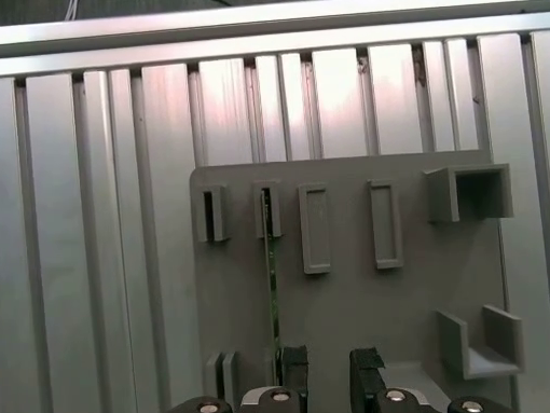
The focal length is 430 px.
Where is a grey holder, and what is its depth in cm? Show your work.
Pixel: (499, 357)
Edges: (440, 347), (521, 337)
Apparent size = √((521 − 440)² + (347 − 337)²) = 82 px
True size ≈ 5.1 cm
Distance from the camera = focal length × true size ÷ apparent size = 430 × 5.1 ÷ 82 = 26.7 cm
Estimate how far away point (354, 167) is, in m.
0.290
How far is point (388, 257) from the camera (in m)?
0.280
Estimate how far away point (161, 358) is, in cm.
29.0
